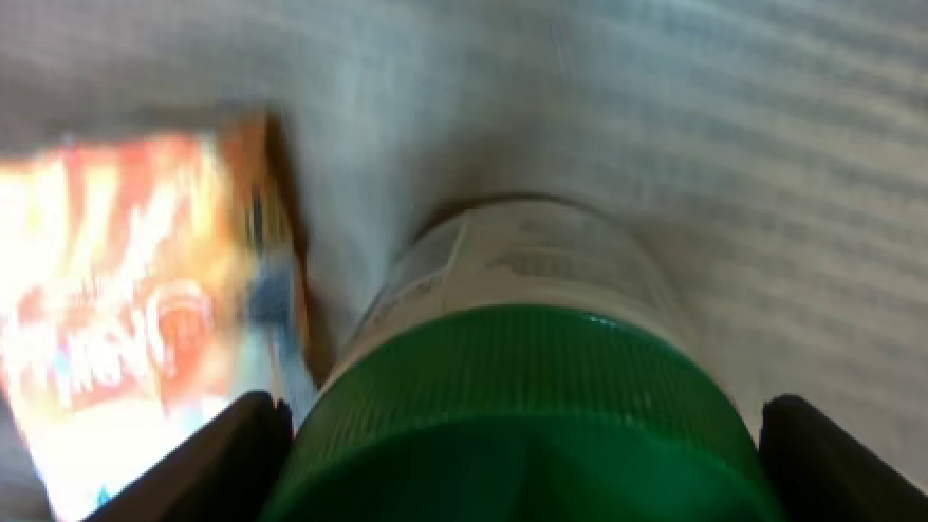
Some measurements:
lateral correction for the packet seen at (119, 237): 7.3 centimeters to the left.
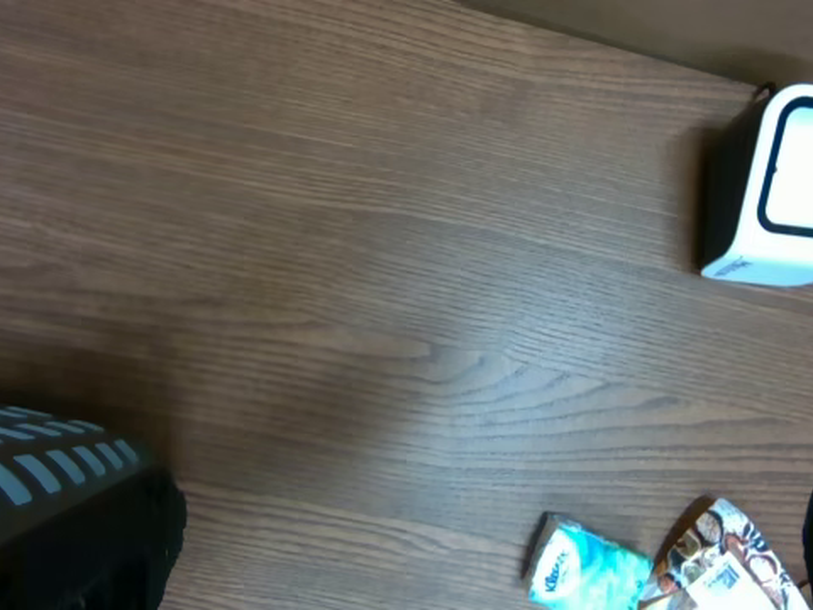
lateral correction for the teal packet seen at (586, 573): 8.1 centimeters to the right.
